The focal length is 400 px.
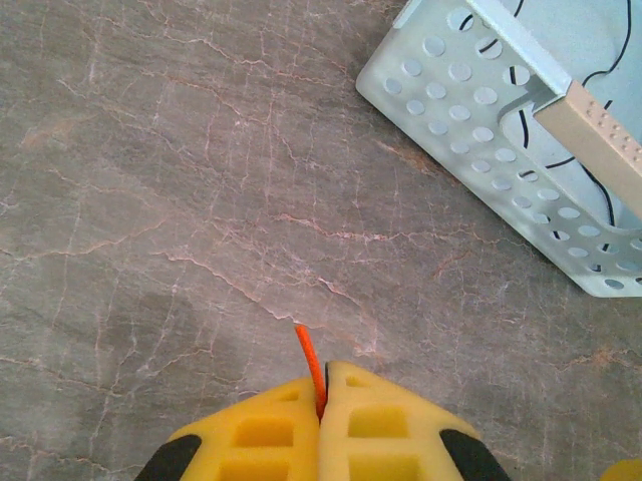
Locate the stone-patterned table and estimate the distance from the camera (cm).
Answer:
(150, 180), 15.8 cm

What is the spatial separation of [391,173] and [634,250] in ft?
0.39

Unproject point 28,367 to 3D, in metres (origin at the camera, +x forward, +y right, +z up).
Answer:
(0.132, -0.097, -0.043)

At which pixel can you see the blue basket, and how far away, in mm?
(471, 110), 166 mm

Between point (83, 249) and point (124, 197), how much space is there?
0.96 inches

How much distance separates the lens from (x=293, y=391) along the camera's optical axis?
0.08 meters

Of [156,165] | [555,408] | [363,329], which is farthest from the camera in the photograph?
[555,408]

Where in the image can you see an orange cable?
(307, 353)

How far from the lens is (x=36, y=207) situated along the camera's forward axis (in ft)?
0.46

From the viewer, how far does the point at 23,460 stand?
12.7 cm

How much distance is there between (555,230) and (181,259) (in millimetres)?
183

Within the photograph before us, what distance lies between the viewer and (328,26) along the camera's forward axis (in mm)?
205

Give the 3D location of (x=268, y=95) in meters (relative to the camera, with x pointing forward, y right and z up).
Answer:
(0.185, -0.022, 0.068)

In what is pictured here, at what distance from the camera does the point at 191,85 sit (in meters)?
0.17

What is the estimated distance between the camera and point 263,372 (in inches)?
6.31

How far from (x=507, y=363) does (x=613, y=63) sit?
0.25m

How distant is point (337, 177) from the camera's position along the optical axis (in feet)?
0.62

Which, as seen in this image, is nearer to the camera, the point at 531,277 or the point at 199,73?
the point at 199,73

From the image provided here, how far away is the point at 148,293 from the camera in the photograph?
15.0 cm
